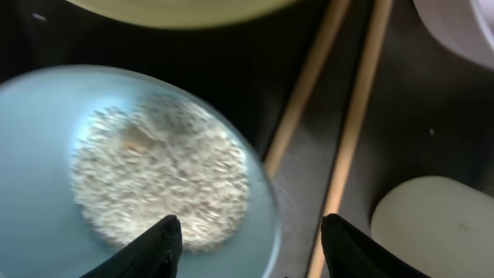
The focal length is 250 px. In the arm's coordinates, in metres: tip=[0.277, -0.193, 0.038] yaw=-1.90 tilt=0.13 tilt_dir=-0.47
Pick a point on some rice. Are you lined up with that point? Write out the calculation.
Rice: pixel (158, 163)
Going straight down, the gripper lands at: (245, 181)
Error right in the image: about -0.044 m
Error up in the image: about 0.009 m
Image right, in the arm's axes = (cos(yaw), sin(yaw)) = (cos(-1.90), sin(-1.90)) = (-0.323, -0.946)
Image up, in the arm's axes = (-sin(yaw), cos(yaw)) = (0.946, -0.323)
Move = error right * image right + error up * image up = -0.044 * (-0.323, -0.946) + 0.009 * (0.946, -0.323) = (0.023, 0.039) m
New position = tip + move = (0.277, -0.193) + (0.023, 0.039) = (0.300, -0.154) m
Length of the move = sqrt(0.023^2 + 0.039^2) = 0.045 m
Lined up (within 0.02 m)? 0.045 >= 0.02, so no
